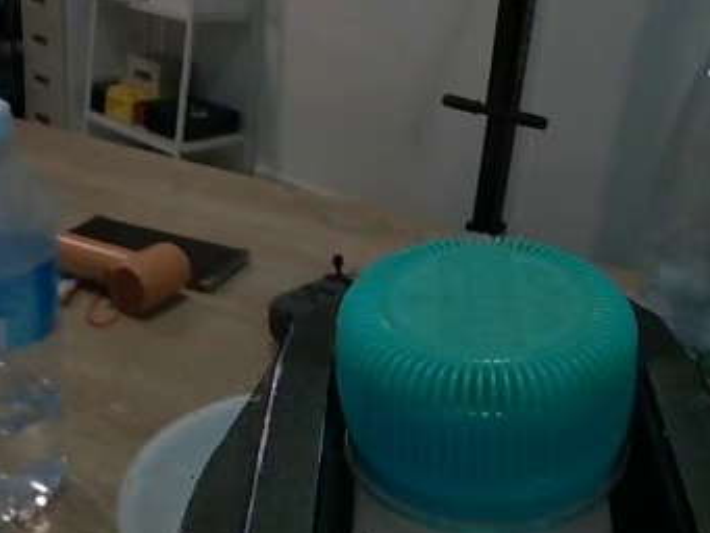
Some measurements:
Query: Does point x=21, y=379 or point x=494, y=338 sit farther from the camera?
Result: point x=21, y=379
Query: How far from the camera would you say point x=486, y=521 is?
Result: roughly 7.3 cm
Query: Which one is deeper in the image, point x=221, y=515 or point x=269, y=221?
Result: point x=269, y=221
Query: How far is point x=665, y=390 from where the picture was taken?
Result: roughly 7.7 cm
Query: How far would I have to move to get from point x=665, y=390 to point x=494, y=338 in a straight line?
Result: roughly 1.8 cm
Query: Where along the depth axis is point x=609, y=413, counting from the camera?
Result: roughly 7.2 cm
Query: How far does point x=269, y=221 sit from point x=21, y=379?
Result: roughly 46.0 cm
